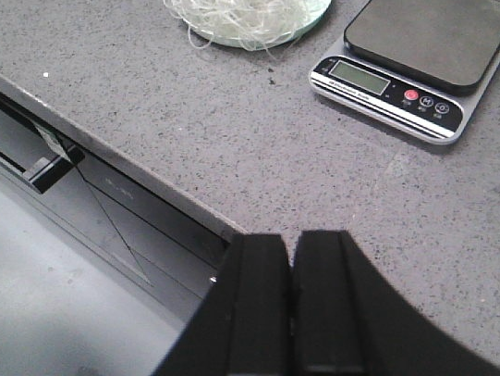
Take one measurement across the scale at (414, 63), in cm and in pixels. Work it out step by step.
True size ≈ 14.2 cm
Opposite edges: (352, 21), (488, 82)
Size in the image = √((488 − 352)² + (82 − 21)²) = 149 px
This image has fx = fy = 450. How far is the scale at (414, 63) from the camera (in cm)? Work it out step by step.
Depth = focal length × true size / size in the image = 450 × 14.2 / 149 = 42.9 cm
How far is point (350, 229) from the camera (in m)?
0.357
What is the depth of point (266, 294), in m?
0.086
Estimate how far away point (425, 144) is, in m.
0.407
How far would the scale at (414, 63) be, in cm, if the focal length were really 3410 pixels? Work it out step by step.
Depth = focal length × true size / size in the image = 3410 × 14.2 / 149 = 325.0 cm
